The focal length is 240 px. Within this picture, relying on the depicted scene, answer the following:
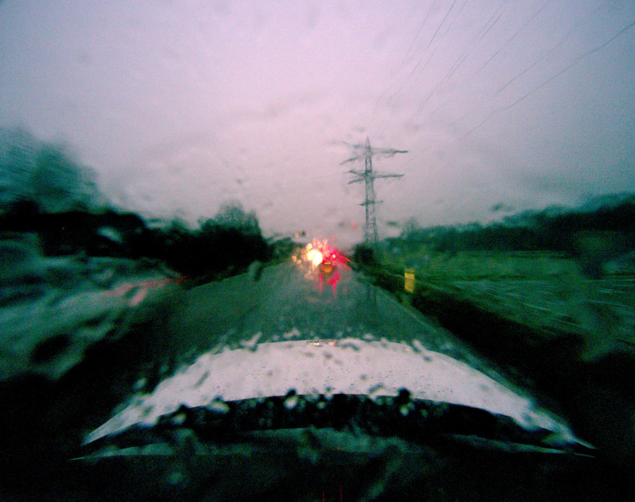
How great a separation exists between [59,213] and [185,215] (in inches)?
366

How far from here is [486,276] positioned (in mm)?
29059

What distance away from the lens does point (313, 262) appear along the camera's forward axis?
19688mm

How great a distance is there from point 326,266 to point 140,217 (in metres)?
14.2

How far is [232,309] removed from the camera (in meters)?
6.39

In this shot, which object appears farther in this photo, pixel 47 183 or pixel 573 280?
pixel 573 280

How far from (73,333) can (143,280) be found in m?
1.26

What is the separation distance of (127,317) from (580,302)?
73.1 ft

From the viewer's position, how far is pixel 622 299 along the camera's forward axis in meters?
15.1

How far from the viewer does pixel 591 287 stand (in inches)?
778

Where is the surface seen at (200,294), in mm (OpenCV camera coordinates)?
(-2799, 1018, 5475)

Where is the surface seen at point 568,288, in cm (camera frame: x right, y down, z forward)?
(2056, 319, 1977)

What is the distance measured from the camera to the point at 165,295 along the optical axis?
4324mm

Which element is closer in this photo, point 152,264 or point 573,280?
point 152,264

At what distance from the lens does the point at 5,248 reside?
7.64 meters

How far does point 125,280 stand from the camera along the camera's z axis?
3.47 meters

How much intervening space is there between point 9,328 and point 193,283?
2.99m

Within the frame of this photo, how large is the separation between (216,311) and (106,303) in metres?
3.20

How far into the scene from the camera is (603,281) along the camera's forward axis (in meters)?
23.2

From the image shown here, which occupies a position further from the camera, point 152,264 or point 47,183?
point 47,183

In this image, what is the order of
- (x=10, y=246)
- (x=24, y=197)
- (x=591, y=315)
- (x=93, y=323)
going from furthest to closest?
(x=591, y=315)
(x=24, y=197)
(x=10, y=246)
(x=93, y=323)

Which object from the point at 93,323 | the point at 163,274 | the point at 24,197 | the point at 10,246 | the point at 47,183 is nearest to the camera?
the point at 93,323

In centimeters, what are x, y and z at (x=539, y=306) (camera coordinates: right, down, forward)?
(1294, 332, 1414)
